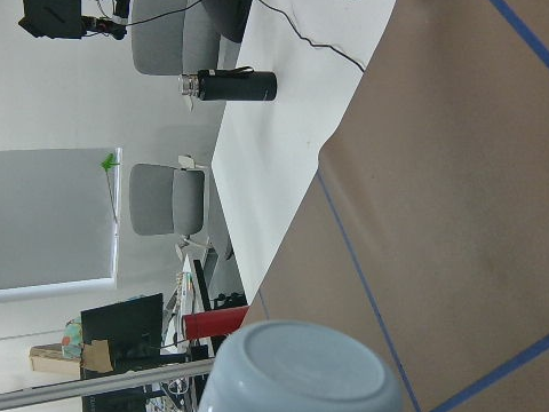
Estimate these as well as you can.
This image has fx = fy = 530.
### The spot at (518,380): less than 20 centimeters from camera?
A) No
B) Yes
A

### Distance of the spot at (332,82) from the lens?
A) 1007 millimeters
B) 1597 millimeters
A

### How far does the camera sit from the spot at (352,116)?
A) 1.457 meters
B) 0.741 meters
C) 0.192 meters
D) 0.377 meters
B

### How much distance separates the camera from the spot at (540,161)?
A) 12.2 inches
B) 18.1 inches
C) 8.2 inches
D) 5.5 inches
B

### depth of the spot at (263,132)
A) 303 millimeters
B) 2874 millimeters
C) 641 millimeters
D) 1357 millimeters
D

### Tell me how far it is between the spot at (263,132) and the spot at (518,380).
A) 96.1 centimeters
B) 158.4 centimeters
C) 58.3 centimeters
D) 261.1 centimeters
A

